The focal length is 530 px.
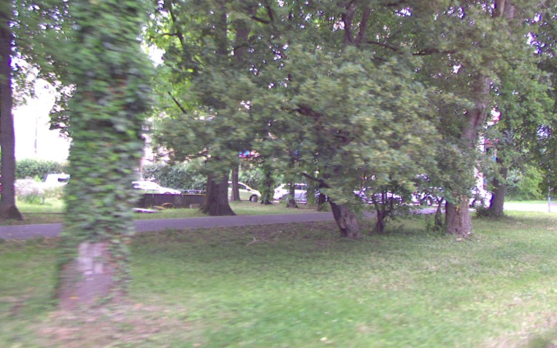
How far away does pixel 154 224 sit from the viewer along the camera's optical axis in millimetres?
14472

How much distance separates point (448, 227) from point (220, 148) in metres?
8.64

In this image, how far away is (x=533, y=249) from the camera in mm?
11842

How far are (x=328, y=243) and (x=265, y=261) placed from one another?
3501mm

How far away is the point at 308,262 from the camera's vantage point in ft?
30.7

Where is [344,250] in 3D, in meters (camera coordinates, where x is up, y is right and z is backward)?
(-1.56, 1.37, -11.34)

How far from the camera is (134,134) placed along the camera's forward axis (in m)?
4.84

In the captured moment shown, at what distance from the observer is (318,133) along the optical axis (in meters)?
8.49

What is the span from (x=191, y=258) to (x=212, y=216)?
8.10 m

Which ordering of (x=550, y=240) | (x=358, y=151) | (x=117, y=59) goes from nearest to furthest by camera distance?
1. (x=117, y=59)
2. (x=358, y=151)
3. (x=550, y=240)

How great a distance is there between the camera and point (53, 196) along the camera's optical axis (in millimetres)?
27529

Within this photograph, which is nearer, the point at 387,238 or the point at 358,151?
the point at 358,151

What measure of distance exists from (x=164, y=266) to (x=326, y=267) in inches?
107

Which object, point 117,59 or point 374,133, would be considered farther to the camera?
point 374,133

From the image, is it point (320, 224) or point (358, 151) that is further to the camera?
point (320, 224)

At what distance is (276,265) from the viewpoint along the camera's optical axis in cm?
922

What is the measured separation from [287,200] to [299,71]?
2065 centimetres

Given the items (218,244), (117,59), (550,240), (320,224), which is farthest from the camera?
(320,224)

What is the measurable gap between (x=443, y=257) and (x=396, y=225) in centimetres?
833

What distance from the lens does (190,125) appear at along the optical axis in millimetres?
8077

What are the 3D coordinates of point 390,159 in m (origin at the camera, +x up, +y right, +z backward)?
(0.18, 1.50, -7.39)

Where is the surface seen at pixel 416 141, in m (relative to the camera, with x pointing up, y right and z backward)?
(0.44, 1.95, -7.85)

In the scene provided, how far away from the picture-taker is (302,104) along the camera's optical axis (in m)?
9.22
